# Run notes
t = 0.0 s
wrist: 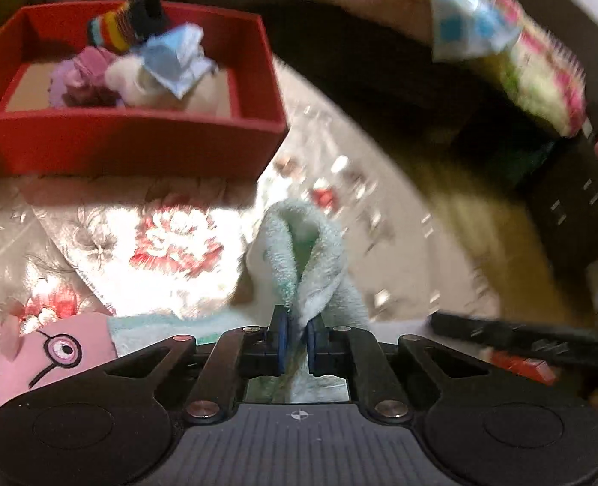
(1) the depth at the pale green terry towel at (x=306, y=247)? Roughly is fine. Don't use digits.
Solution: Sixteen centimetres.
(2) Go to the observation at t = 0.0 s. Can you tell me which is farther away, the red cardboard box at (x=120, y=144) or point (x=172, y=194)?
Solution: Point (x=172, y=194).
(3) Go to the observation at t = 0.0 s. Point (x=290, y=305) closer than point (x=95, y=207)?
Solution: Yes.
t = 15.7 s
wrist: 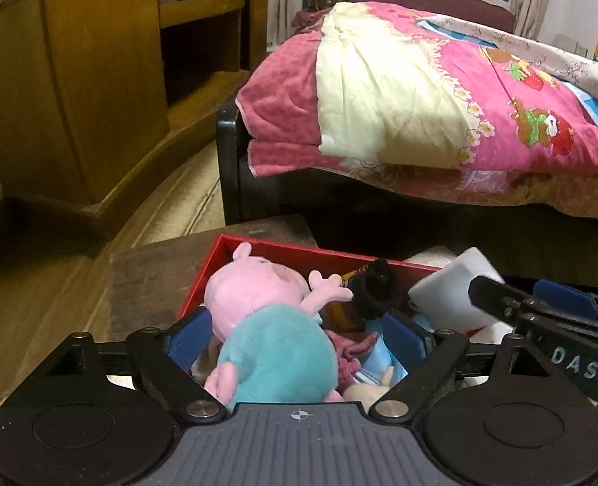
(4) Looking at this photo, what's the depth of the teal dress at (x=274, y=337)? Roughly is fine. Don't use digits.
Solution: Seventeen centimetres.
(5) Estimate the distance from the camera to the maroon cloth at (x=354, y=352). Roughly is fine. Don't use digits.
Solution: Twenty-four centimetres.
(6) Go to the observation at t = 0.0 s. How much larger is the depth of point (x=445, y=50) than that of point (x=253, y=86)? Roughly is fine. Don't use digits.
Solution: Twenty-three centimetres.
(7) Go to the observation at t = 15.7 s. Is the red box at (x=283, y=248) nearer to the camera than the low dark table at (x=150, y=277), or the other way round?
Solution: The red box.
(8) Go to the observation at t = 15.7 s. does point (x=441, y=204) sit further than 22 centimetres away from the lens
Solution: Yes.
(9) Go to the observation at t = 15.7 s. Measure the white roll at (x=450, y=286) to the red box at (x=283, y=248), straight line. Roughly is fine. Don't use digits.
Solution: Fifteen centimetres.
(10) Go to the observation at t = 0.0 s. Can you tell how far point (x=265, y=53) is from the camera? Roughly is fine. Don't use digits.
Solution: Twenty-seven centimetres.
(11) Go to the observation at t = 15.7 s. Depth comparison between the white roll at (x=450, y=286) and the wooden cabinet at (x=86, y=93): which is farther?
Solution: The wooden cabinet.
